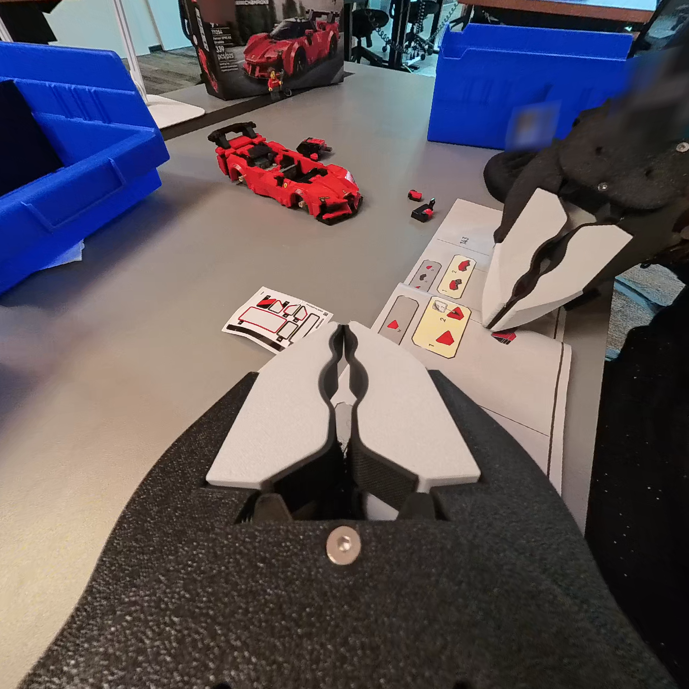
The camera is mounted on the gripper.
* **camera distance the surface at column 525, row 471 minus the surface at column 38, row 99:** -220 mm
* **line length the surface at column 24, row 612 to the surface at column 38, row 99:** 423 mm
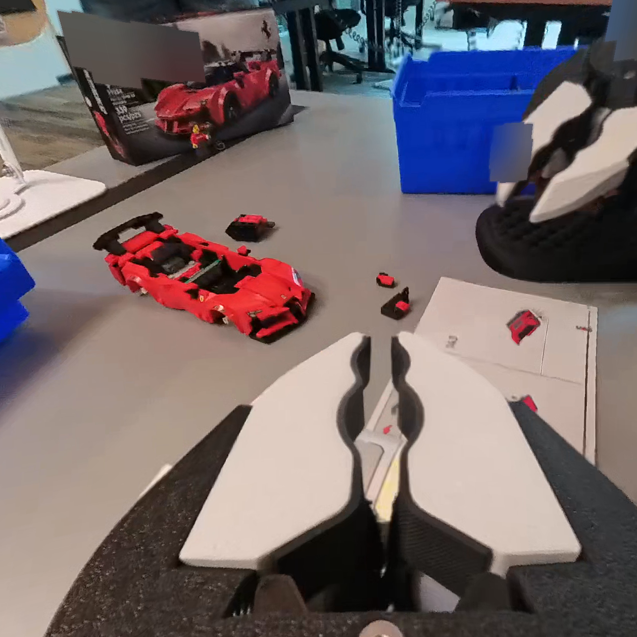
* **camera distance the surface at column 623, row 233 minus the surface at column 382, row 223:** -106 mm
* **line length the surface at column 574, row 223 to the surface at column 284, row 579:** 398 mm
